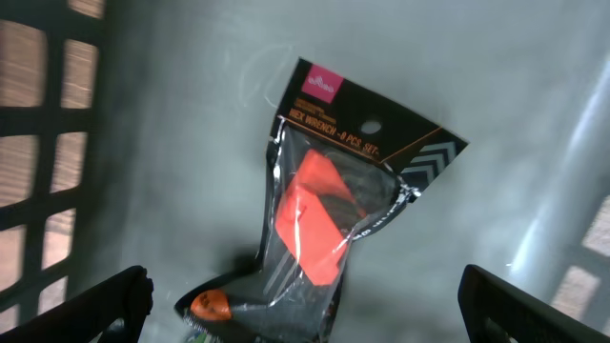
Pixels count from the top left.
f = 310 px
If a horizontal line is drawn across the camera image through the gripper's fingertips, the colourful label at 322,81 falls above it.
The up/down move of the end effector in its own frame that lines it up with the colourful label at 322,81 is 49 mm up.
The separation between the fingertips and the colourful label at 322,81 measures 81 mm.
